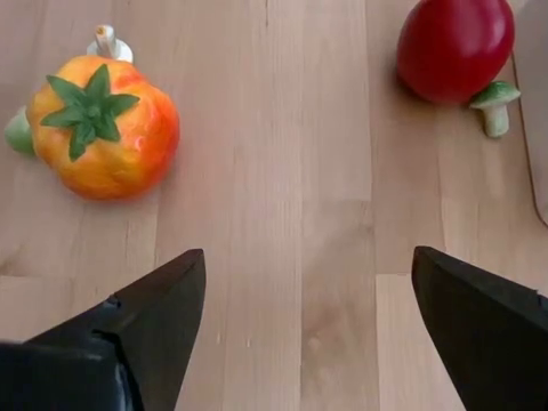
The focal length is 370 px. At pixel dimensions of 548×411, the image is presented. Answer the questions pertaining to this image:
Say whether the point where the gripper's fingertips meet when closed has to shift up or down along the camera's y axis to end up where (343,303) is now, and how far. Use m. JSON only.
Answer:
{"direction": "down", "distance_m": 0.042}

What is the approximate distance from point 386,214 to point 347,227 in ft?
0.093

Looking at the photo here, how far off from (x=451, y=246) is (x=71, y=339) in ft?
0.792

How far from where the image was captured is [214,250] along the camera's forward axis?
0.237 m

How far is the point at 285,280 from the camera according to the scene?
0.236 m

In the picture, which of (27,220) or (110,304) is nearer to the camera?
(110,304)

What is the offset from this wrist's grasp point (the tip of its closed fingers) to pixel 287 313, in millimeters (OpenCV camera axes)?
(-1, 48, 123)

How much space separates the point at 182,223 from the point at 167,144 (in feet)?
0.182

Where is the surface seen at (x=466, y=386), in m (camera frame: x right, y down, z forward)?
(0.043, 0.040, 0.083)

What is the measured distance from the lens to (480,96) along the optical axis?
0.836 ft

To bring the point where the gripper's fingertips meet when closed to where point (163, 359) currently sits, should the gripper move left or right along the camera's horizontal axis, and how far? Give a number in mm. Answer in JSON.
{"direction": "left", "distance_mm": 33}

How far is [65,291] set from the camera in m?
0.226

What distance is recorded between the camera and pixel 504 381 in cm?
7.0

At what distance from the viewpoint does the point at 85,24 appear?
26.8 cm

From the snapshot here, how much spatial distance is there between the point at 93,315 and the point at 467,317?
76mm

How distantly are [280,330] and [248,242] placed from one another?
0.058m

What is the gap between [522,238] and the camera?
0.831 feet

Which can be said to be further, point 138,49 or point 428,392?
point 138,49

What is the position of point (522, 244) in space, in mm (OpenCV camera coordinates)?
(167, 27, 252)

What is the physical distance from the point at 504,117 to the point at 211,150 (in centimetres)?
20.3

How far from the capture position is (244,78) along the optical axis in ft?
0.873

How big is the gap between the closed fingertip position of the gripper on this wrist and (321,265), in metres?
0.134

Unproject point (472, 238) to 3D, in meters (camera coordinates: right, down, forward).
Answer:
(0.132, 0.022, 0.251)

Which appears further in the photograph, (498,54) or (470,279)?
(498,54)

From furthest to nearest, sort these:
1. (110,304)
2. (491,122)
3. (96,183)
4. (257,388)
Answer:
(491,122) > (257,388) > (96,183) > (110,304)

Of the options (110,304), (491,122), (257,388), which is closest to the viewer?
(110,304)

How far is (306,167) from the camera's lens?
10.00 inches
